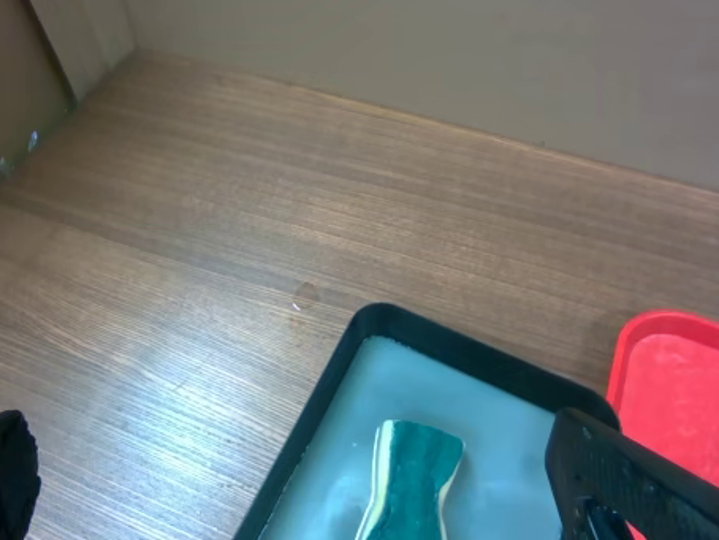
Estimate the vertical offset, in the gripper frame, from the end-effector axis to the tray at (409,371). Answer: It's 18.1 cm down.
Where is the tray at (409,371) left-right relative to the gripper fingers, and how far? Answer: Roughly 9.0 cm right.
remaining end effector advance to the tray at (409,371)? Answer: About 24.6 cm, forward only.
